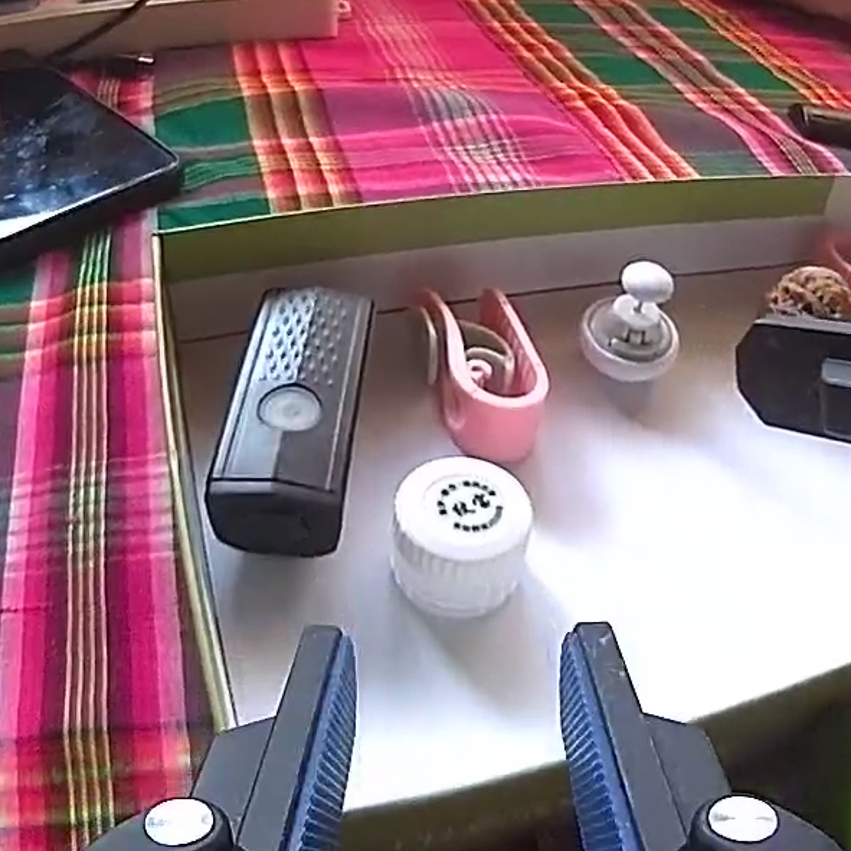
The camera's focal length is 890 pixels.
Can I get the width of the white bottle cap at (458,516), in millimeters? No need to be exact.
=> 25 millimetres.
